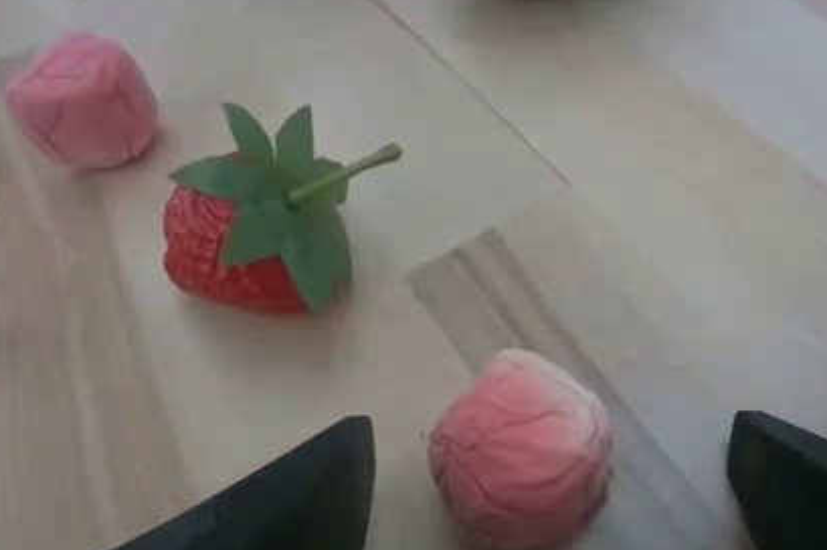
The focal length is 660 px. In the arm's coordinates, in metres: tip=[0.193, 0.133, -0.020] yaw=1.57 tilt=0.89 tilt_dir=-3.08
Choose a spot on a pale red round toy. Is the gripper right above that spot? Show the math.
Pale red round toy: at (522, 449)
Spot straight below the gripper: (557, 438)
Error right in the picture ≈ -0.005 m
Error up in the picture ≈ -0.006 m
Picture right, in the arm's axes = (cos(yaw), sin(yaw)) = (cos(1.57), sin(1.57)) = (0.001, 1.000)
Picture up, in the arm's axes = (-sin(yaw), cos(yaw)) = (-1.000, 0.001)
Move = error right × picture right + error up × picture up = -0.005 × (0.001, 1.000) + (-0.006) × (-1.000, 0.001) = (0.006, -0.005) m
New position = tip + move = (0.193, 0.133) + (0.006, -0.005) = (0.199, 0.128) m
Length of the move = √(0.006² + (-0.005)²) = 0.008 m
Lined up (within 0.02 m)? 0.008 < 0.02, so yes
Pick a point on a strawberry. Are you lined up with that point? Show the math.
Strawberry: at (259, 243)
Spot straight below the gripper: (557, 438)
Error right in the picture ≈ -0.052 m
Error up in the picture ≈ 0.034 m
Picture right, in the arm's axes = (cos(yaw), sin(yaw)) = (cos(1.57), sin(1.57)) = (0.001, 1.000)
Picture up, in the arm's axes = (-sin(yaw), cos(yaw)) = (-1.000, 0.001)
Move = error right × picture right + error up × picture up = -0.052 × (0.001, 1.000) + 0.034 × (-1.000, 0.001) = (-0.034, -0.052) m
New position = tip + move = (0.193, 0.133) + (-0.034, -0.052) = (0.159, 0.081) m
Length of the move = √((-0.034)² + (-0.052)²) = 0.062 m
Lined up (within 0.02 m)? 0.062 ≥ 0.02, so no
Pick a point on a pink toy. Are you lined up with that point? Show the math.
Pink toy: at (83, 100)
Spot straight below the gripper: (557, 438)
Error right in the picture ≈ -0.104 m
Error up in the picture ≈ 0.081 m
Picture right, in the arm's axes = (cos(yaw), sin(yaw)) = (cos(1.57), sin(1.57)) = (0.001, 1.000)
Picture up, in the arm's axes = (-sin(yaw), cos(yaw)) = (-1.000, 0.001)
Move = error right × picture right + error up × picture up = -0.104 × (0.001, 1.000) + 0.081 × (-1.000, 0.001) = (-0.081, -0.104) m
New position = tip + move = (0.193, 0.133) + (-0.081, -0.104) = (0.112, 0.029) m
Length of the move = √((-0.081)² + (-0.104)²) = 0.132 m
Lined up (within 0.02 m)? 0.132 ≥ 0.02, so no
